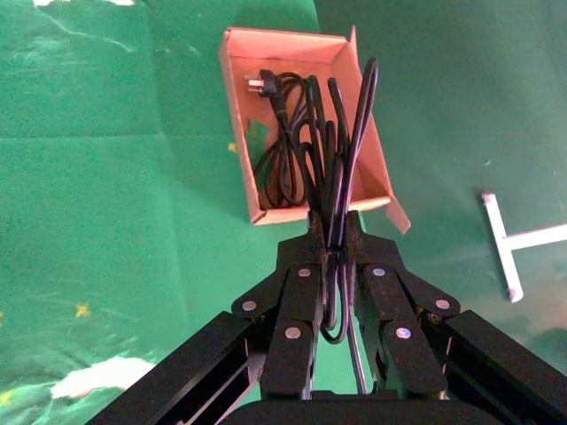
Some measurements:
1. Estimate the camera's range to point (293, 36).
Approx. 0.518 m
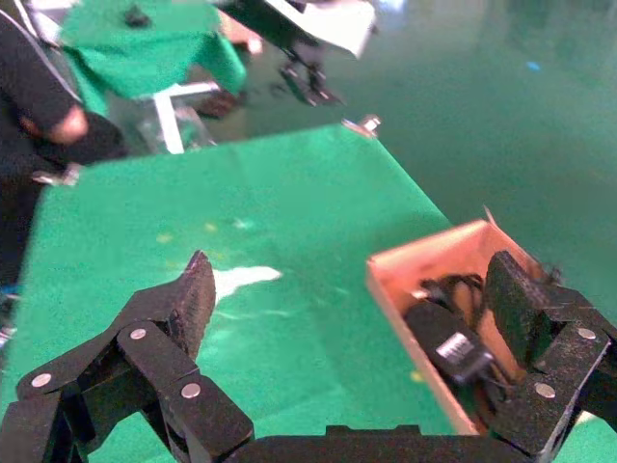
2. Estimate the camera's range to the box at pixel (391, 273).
Approx. 0.534 m
